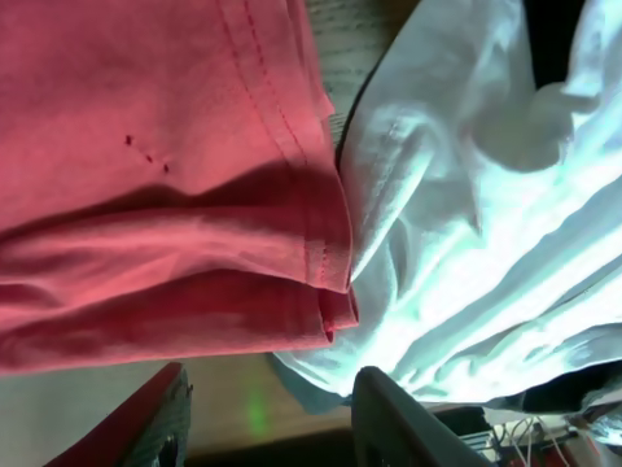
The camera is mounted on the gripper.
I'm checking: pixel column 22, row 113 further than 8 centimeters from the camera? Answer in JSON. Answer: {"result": true}
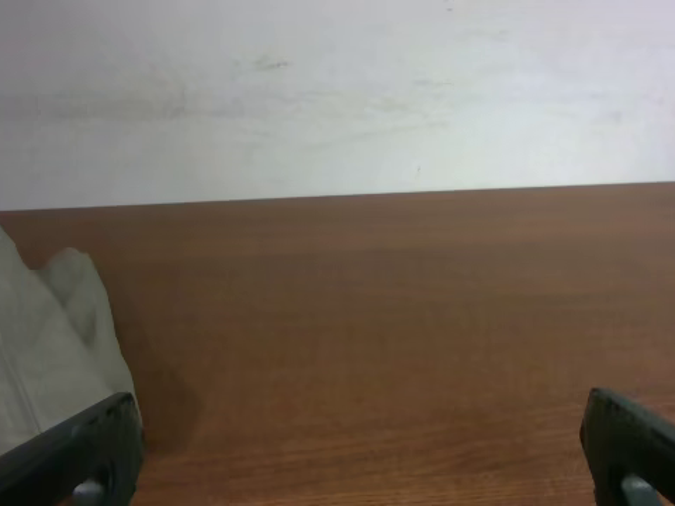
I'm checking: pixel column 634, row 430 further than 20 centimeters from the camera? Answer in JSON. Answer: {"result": false}
